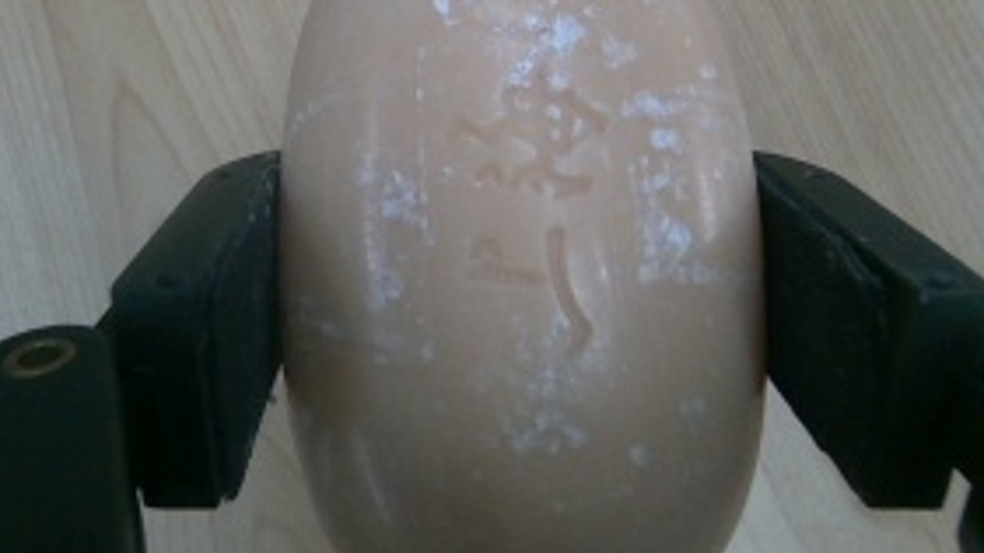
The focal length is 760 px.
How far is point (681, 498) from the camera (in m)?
0.07
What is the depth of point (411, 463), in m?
0.07
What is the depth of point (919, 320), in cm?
6.5
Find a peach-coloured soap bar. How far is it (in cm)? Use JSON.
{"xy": [523, 313], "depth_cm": 7.3}
